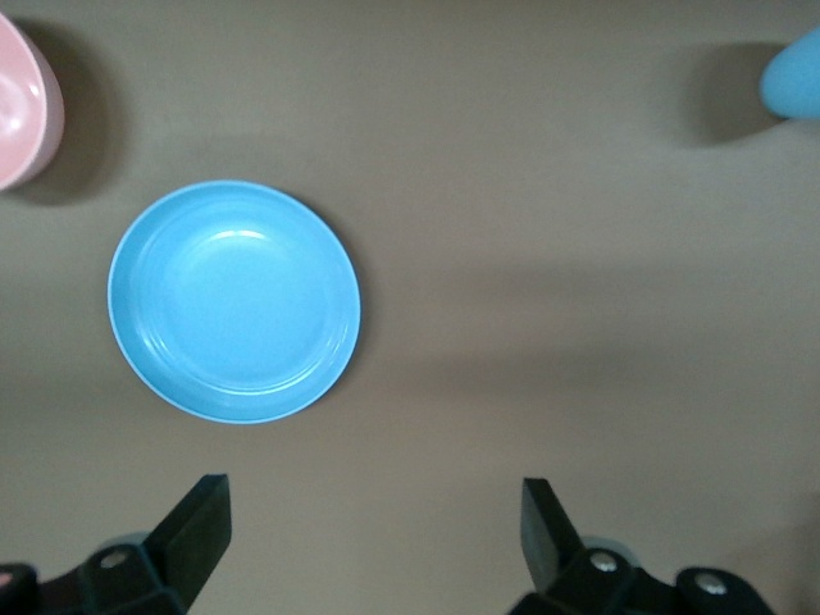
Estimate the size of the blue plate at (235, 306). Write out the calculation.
Physical size ≈ 19.8 cm
Opposite edges: (109, 302), (359, 302)
Apparent size = 359 - 109 = 250 px
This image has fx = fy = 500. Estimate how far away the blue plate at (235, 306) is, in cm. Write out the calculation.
Depth = focal length * physical size / apparent size = 500 * 19.8 / 250 = 39.6 cm
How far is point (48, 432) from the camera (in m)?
0.433
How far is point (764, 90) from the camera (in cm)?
39.7
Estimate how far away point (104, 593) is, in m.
0.093
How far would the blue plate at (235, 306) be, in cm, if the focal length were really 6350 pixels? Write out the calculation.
Depth = focal length * physical size / apparent size = 6350 * 19.8 / 250 = 502.9 cm
